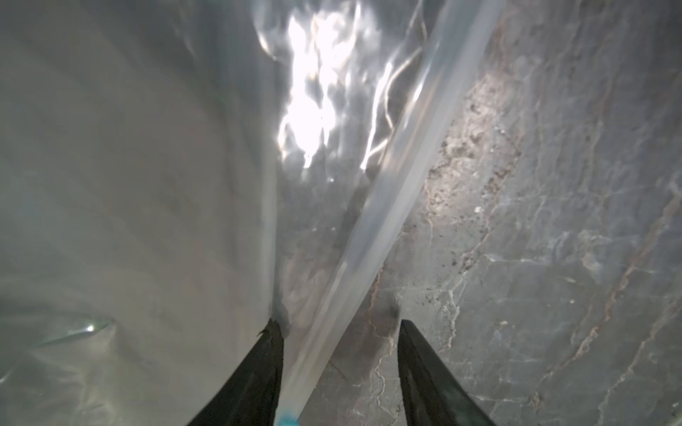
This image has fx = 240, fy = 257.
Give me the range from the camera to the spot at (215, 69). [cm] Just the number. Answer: 6.9
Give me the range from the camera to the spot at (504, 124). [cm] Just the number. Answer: 7.2
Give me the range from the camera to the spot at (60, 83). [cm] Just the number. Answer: 7.3
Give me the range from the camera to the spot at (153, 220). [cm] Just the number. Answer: 8.9
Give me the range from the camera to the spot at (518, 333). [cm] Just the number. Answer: 10.1
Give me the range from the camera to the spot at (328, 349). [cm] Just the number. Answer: 10.8
